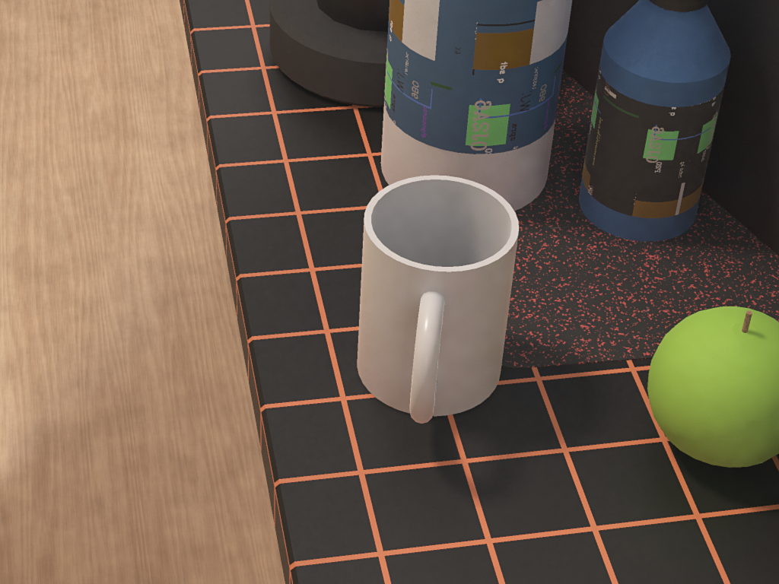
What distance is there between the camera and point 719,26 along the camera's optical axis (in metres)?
0.791

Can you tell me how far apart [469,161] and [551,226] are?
0.057 meters

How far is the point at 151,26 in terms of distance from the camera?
2.561m

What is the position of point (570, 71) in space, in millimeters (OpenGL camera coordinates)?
(103, 126, -918)

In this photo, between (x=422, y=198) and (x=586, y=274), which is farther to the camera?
(x=586, y=274)

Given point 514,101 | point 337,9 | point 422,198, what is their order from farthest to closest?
point 337,9 → point 514,101 → point 422,198

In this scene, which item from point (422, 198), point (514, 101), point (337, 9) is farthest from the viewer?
point (337, 9)

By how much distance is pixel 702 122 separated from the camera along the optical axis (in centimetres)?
76.8

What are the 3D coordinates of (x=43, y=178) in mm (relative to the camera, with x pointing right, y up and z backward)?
(-483, 159, -2248)

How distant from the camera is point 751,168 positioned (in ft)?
2.635

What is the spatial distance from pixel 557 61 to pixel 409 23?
2.98 inches

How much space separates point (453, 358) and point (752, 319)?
0.126 m

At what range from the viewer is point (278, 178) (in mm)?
835

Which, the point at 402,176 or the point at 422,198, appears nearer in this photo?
the point at 422,198

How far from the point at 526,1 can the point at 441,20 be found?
40mm

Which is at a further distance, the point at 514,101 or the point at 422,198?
the point at 514,101

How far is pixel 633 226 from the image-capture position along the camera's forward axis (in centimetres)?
80.3

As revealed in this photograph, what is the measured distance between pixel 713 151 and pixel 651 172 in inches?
2.42

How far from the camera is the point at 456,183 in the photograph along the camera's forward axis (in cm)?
70.1

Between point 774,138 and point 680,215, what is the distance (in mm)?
60

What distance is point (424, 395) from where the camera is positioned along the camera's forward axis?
25.54 inches

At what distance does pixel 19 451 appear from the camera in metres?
1.855

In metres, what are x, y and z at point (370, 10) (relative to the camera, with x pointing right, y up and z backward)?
(-0.010, 0.153, -0.873)
